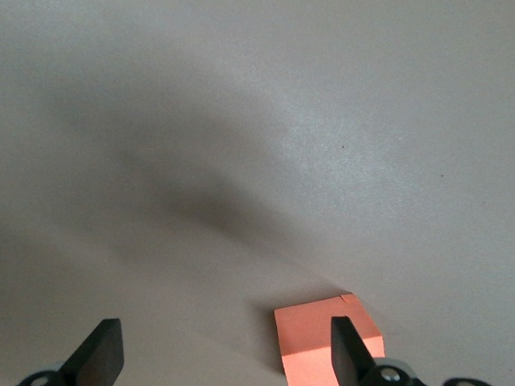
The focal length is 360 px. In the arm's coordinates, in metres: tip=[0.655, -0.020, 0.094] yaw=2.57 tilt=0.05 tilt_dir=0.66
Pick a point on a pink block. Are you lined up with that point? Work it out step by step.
Pink block: pixel (305, 323)
Spot straight below the gripper: (236, 253)
Gap right in the picture ≈ 0.048 m
Gap up in the picture ≈ -0.041 m
Picture right, in the arm's axes = (cos(yaw), sin(yaw)) = (cos(2.57), sin(2.57)) = (-0.841, 0.541)
Picture up, in the arm's axes = (-sin(yaw), cos(yaw)) = (-0.541, -0.841)
Move = gap right × picture right + gap up × picture up = 0.048 × (-0.841, 0.541) + (-0.041) × (-0.541, -0.841) = (-0.018, 0.060) m
Target = tip + move = (0.655, -0.020) + (-0.018, 0.060) = (0.637, 0.040) m
Distance to move = √((-0.018)² + 0.060²) = 0.063 m
Lined up (within 0.02 m)? 0.063 ≥ 0.02, so no
